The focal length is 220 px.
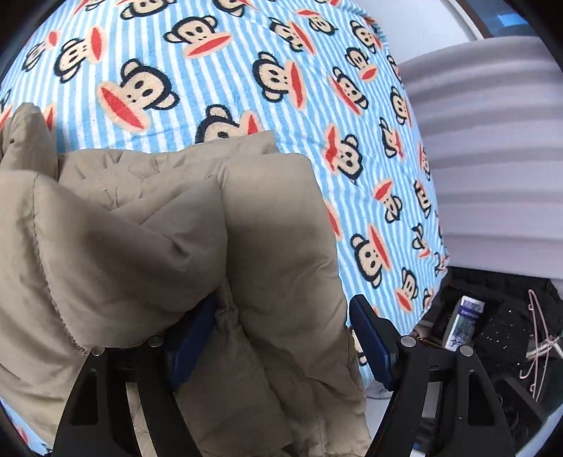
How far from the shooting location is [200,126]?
166mm

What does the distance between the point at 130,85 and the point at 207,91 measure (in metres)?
0.079

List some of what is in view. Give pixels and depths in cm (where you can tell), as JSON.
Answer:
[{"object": "small box", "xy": [468, 323]}, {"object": "beige puffer jacket", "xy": [148, 246]}, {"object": "grey ribbed panel", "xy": [493, 141]}, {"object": "pink hanger", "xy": [542, 338]}, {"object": "monkey-print blanket", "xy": [246, 70], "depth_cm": 18.3}]

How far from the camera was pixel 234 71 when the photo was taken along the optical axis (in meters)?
0.178

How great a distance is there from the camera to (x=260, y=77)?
0.192 m

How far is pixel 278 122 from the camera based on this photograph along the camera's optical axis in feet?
0.676

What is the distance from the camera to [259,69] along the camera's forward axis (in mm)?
189

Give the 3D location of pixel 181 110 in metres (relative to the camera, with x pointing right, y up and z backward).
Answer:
(-0.092, 0.116, -0.155)

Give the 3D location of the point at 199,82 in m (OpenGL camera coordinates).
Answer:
(-0.084, 0.158, -0.163)

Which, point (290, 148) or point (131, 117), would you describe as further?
point (290, 148)

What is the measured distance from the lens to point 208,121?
17.0 centimetres

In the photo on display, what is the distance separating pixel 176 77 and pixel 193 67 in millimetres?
26

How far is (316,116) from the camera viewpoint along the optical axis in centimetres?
23.1

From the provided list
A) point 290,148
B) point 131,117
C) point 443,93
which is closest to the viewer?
point 131,117

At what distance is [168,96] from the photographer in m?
0.146

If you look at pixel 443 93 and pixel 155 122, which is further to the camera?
pixel 443 93

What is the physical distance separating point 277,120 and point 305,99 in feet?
0.185

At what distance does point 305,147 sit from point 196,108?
123 millimetres
